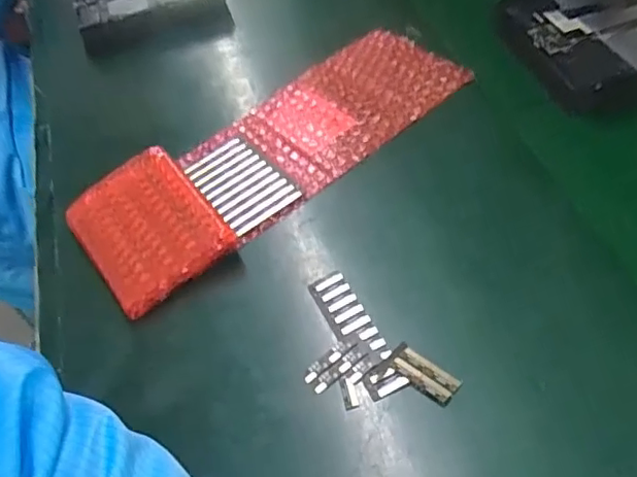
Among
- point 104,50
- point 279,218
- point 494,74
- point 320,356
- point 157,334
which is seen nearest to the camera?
point 320,356

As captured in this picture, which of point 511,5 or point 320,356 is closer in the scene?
point 320,356

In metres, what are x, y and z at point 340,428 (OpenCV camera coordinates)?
(0.013, 0.111, 0.343)

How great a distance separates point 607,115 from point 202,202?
310mm

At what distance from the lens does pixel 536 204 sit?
16.79 inches

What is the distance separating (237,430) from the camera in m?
0.350

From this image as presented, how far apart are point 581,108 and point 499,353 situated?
0.227m

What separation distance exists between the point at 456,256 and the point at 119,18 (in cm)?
46.5

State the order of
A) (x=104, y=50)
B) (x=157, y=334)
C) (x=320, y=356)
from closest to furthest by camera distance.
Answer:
(x=320, y=356) < (x=157, y=334) < (x=104, y=50)

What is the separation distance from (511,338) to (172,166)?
10.97 inches

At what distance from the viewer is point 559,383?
13.16 inches

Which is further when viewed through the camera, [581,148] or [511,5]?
[511,5]

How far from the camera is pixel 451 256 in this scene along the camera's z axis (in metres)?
0.415

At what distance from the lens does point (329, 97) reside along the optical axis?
0.537 meters

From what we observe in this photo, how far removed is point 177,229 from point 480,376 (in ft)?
0.764

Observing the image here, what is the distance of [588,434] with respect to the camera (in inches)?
12.15

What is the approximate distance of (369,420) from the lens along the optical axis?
342 mm

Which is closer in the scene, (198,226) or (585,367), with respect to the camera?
(585,367)

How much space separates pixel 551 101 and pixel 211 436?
1.173 feet

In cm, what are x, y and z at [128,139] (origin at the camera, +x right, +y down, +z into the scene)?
(-19.6, -9.9, 64.4)

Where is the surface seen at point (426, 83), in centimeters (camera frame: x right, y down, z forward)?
(9.2, -12.8, 53.3)

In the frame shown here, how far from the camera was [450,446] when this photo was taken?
1.065ft

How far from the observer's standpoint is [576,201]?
0.421 meters
